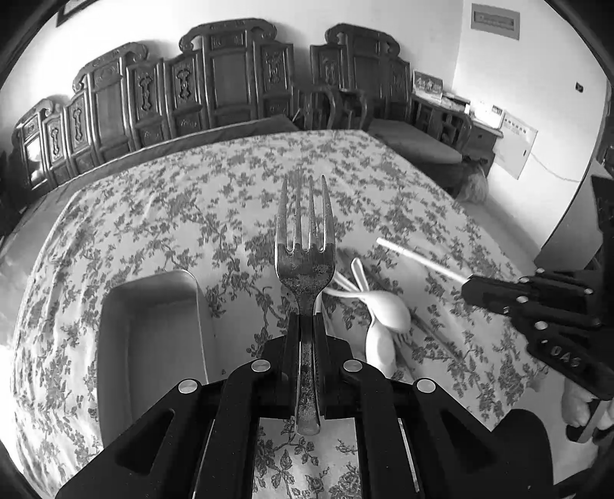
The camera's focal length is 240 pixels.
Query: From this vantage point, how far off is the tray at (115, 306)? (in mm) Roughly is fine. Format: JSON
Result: {"result_mm": 197}
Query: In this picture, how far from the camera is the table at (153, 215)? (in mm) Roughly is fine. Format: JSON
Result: {"result_mm": 361}
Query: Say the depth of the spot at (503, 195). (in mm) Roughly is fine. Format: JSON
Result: {"result_mm": 1235}
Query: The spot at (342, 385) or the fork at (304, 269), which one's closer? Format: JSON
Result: {"result": "spot at (342, 385)"}
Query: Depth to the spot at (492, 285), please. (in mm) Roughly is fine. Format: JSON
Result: {"result_mm": 123}
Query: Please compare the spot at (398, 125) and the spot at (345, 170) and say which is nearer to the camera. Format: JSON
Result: {"result": "spot at (345, 170)"}
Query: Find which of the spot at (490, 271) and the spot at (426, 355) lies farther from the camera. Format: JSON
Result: {"result": "spot at (490, 271)"}
